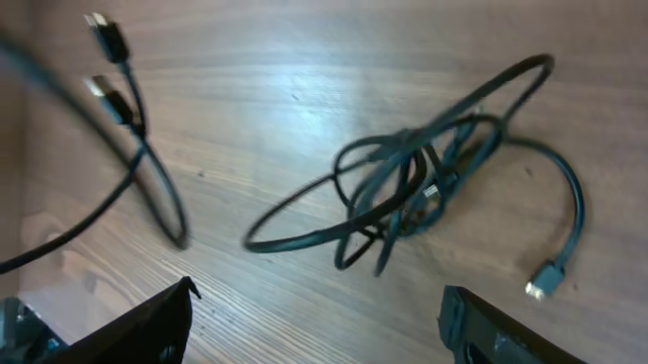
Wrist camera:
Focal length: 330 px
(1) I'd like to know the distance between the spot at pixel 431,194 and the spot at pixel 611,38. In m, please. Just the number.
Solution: 0.158
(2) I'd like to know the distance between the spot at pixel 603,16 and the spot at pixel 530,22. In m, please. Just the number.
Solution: 0.042
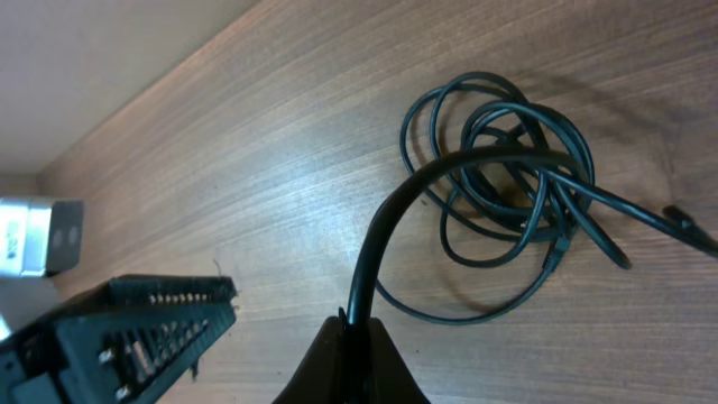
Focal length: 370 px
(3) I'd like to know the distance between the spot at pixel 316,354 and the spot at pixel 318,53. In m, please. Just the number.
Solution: 0.381
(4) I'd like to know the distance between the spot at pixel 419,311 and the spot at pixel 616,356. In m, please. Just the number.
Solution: 0.151
